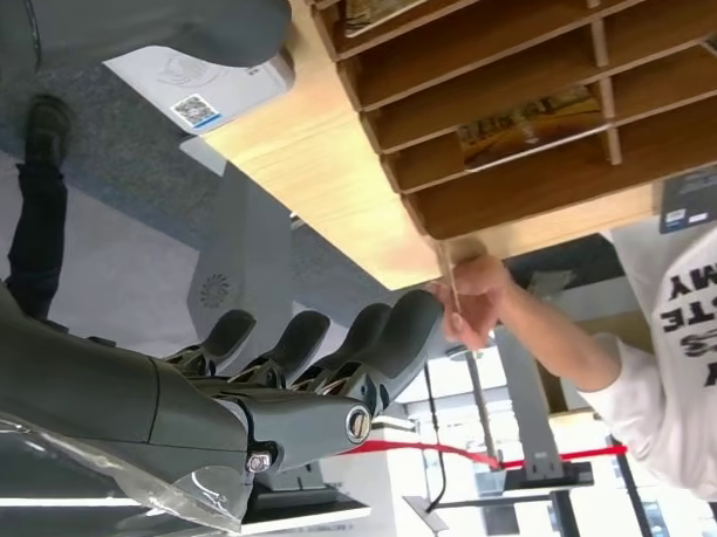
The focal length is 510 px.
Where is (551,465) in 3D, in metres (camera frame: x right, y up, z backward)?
(1.132, -1.170, -3.115)

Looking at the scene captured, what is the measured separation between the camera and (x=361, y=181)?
0.462 m

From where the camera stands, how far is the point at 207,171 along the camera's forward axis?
1609 millimetres

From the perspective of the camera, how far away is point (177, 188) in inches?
66.04

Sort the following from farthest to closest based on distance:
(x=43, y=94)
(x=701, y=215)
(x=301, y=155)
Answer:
(x=43, y=94)
(x=701, y=215)
(x=301, y=155)

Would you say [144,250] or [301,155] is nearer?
[301,155]

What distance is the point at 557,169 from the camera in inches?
10.58

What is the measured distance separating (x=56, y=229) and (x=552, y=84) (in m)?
1.381

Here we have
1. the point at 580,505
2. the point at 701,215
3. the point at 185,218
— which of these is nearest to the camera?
the point at 701,215

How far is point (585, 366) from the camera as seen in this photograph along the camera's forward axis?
0.765m

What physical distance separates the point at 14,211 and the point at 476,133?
5.365 ft

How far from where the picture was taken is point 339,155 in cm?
42.3

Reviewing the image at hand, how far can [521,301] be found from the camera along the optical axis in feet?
2.284

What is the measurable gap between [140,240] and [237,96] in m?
1.767

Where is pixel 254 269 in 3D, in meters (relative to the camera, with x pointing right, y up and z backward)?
(-0.254, -0.003, -1.211)

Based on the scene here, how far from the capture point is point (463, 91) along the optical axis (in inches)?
9.58

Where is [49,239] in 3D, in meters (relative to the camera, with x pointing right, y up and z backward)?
(-0.815, 0.078, -1.249)

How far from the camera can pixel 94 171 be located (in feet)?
5.047

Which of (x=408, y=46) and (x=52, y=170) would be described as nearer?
(x=408, y=46)

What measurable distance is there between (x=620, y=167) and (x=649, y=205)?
37.9cm

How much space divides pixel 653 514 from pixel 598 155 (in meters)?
5.513

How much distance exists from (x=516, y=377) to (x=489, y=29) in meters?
3.365
